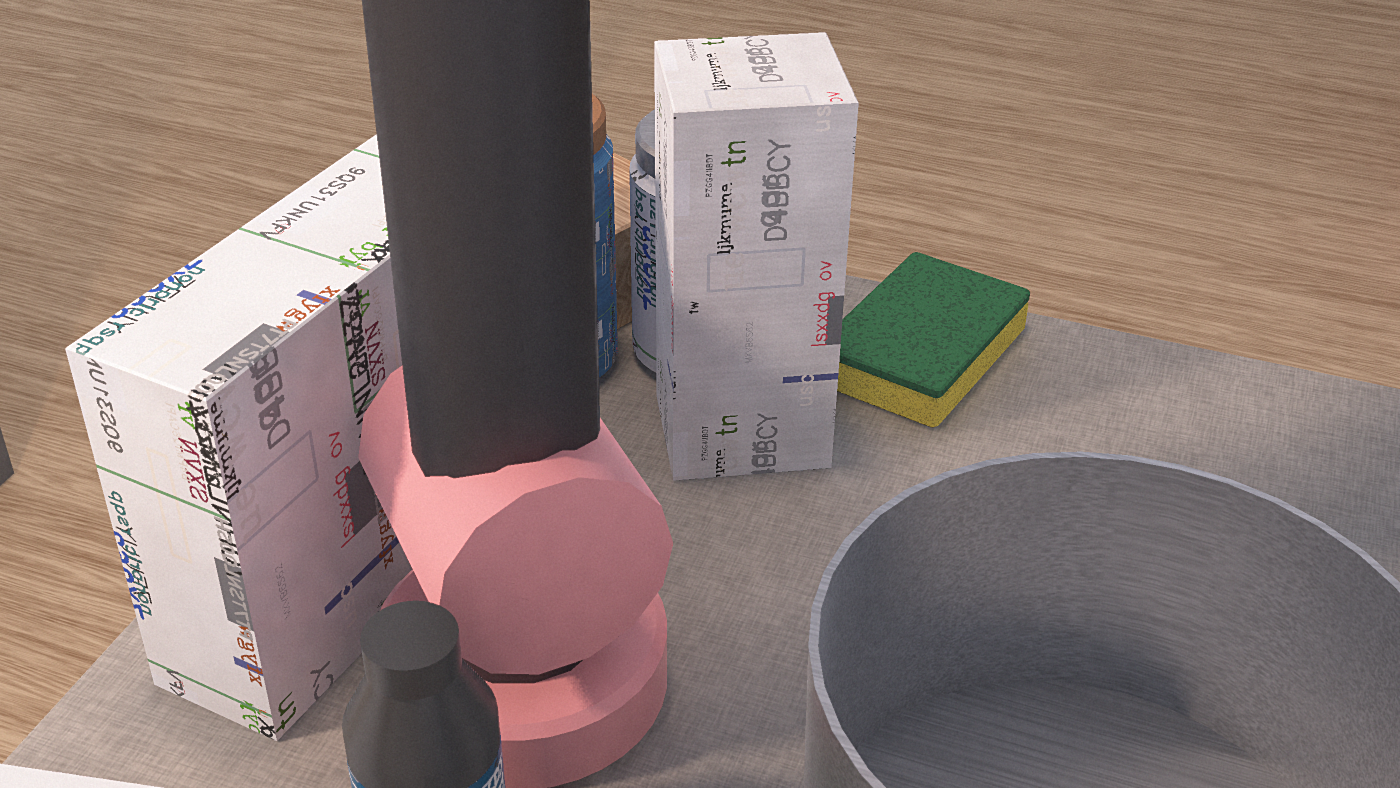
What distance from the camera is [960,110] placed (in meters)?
2.966

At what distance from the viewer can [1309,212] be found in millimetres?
2696

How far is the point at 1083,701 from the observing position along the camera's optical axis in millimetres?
652

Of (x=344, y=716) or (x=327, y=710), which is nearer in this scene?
(x=344, y=716)

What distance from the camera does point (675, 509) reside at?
2.449ft

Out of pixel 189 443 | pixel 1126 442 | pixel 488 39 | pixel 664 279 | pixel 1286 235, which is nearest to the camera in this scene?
pixel 488 39

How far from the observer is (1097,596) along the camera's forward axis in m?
0.632

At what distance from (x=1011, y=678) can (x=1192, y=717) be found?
70 mm

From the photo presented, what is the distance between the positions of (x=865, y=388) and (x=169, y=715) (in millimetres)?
348

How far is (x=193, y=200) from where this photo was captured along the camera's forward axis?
2.689 m

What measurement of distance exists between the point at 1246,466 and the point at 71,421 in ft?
5.948

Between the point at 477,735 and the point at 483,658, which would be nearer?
the point at 477,735

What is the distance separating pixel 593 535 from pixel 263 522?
0.118 meters

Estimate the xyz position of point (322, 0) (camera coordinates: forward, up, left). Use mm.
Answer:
(3312, 777, 745)

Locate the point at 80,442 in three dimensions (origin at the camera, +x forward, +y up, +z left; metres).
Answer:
(2.191, -0.063, 0.809)

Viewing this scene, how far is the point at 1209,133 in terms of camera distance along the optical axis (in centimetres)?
290.7

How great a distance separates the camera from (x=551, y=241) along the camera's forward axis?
51.0 cm
